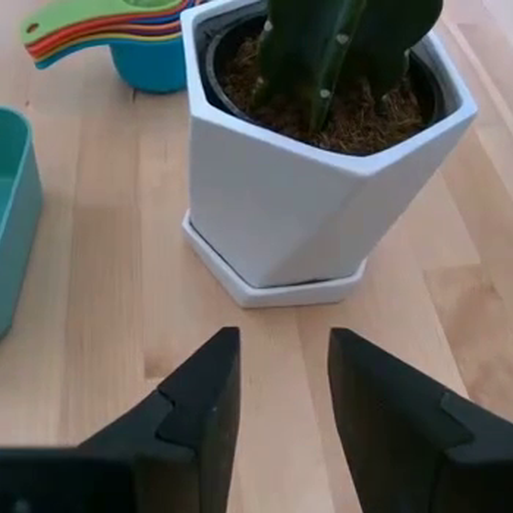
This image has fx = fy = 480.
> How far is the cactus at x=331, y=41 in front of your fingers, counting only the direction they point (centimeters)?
10.3 cm from the fingertips.
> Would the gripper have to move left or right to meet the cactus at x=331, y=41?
Right for the cactus at x=331, y=41.
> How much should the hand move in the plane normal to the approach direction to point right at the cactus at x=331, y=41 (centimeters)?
Go 2.2 cm to the right and 7.1 cm up.
